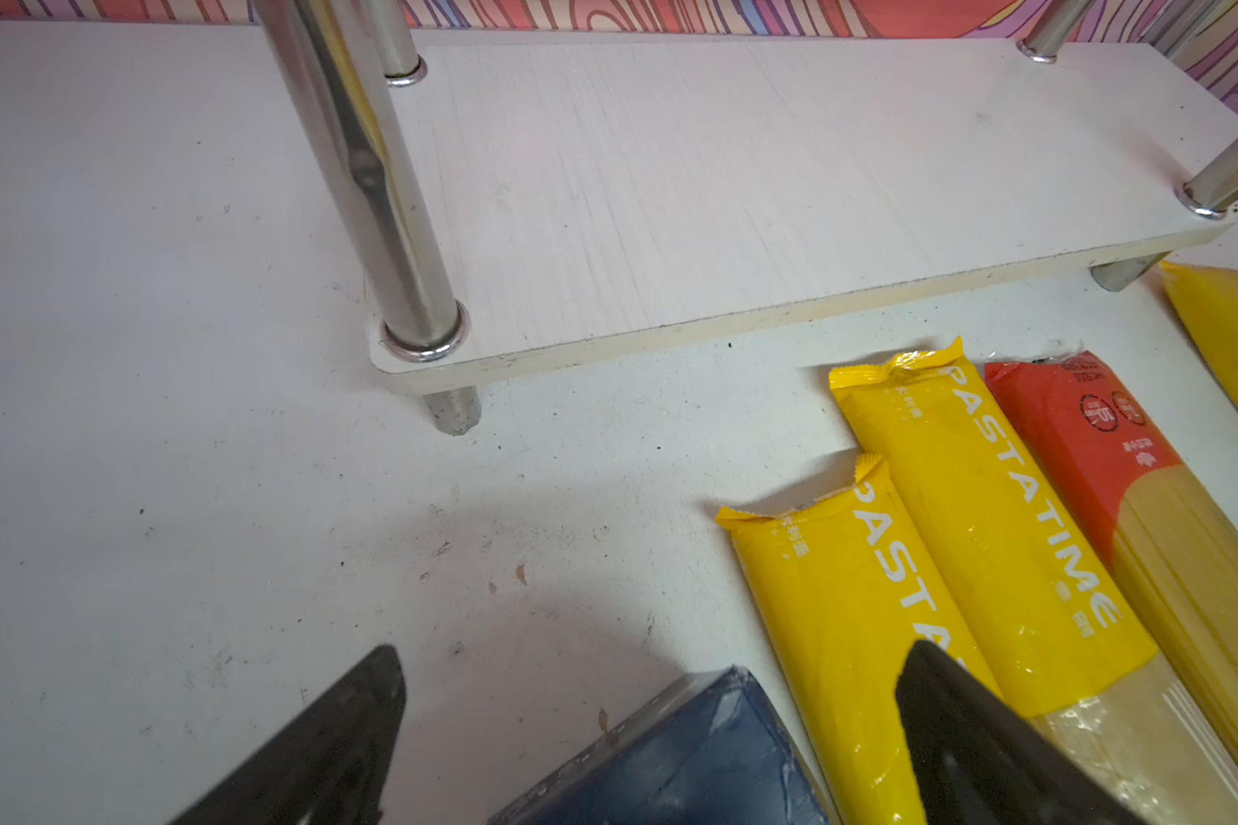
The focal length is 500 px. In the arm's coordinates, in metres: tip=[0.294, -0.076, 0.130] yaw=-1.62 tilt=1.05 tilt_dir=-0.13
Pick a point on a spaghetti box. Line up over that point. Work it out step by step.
Spaghetti box: pixel (695, 777)
Going straight down, the gripper lands at: (597, 713)
Gap right in the picture ≈ 0.020 m
Gap up in the picture ≈ -0.016 m
Picture right, in the arm's axes = (cos(yaw), sin(yaw)) = (cos(-1.62), sin(-1.62)) = (-0.049, -0.999)
Picture up, in the arm's axes = (-sin(yaw), cos(yaw)) = (0.999, -0.049)
Move = gap right · picture right + gap up · picture up = 0.020 · (-0.049, -0.999) + (-0.016) · (0.999, -0.049) = (-0.017, -0.019) m
Target = tip + move = (0.294, -0.076) + (-0.017, -0.019) = (0.277, -0.095) m
Length of the move = √((-0.017)² + (-0.019)²) = 0.025 m
Already lined up (within 0.02 m)? 0.025 ≥ 0.02, so no
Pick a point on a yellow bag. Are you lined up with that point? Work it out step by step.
Yellow bag: pixel (849, 594)
Going straight down, the gripper lands at: (597, 713)
Gap right in the picture ≈ 0.098 m
Gap up in the picture ≈ 0.038 m
Picture right, in the arm's axes = (cos(yaw), sin(yaw)) = (cos(-1.62), sin(-1.62)) = (-0.049, -0.999)
Picture up, in the arm's axes = (-sin(yaw), cos(yaw)) = (0.999, -0.049)
Move = gap right · picture right + gap up · picture up = 0.098 · (-0.049, -0.999) + 0.038 · (0.999, -0.049) = (0.033, -0.100) m
Target = tip + move = (0.294, -0.076) + (0.033, -0.100) = (0.327, -0.176) m
Length of the move = √(0.033² + (-0.100)²) = 0.105 m
Lined up (within 0.02 m)? 0.105 ≥ 0.02, so no
